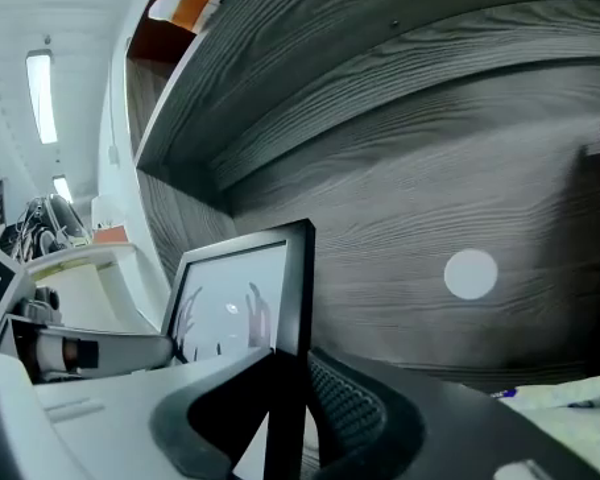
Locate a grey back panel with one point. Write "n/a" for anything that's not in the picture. column 464, row 187
